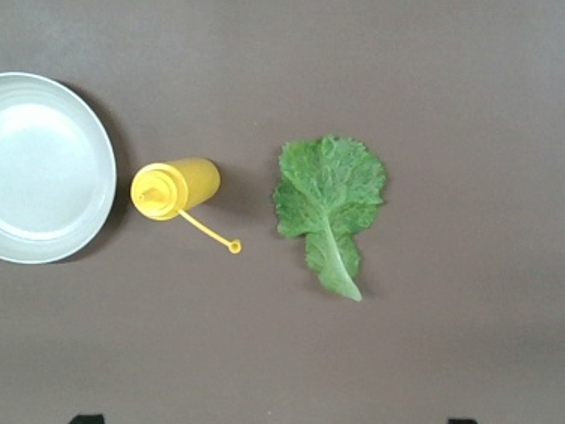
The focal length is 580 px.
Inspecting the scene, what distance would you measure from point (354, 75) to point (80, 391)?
473 millimetres

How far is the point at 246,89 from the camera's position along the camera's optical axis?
1.992ft

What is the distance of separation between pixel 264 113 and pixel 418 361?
1.048ft

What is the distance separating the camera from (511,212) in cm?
59.7

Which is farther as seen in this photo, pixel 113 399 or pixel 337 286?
pixel 113 399

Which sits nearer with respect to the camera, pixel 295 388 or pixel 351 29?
pixel 351 29

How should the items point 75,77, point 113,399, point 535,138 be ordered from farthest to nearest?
point 113,399
point 75,77
point 535,138

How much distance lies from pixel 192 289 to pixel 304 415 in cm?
19.2

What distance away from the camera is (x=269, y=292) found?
639 millimetres

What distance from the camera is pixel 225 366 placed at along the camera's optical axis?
658mm

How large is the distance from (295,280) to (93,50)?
323 millimetres

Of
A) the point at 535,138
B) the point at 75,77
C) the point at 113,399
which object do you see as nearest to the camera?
the point at 535,138

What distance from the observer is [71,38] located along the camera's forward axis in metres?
0.617

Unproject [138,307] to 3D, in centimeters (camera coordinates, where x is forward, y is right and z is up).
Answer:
(65.7, -16.0, -10.7)

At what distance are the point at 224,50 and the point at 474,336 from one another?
16.00 inches

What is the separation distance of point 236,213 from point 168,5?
8.84 inches

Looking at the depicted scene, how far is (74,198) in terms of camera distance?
0.638m

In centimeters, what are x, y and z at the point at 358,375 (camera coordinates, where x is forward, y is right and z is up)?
(64.3, 8.6, -18.3)

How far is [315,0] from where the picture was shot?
585 millimetres

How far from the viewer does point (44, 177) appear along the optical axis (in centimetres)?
63.9

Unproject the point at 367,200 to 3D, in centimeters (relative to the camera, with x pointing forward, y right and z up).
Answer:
(59.4, 8.8, 1.2)

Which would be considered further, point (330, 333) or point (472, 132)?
point (330, 333)

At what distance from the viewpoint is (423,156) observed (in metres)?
0.599
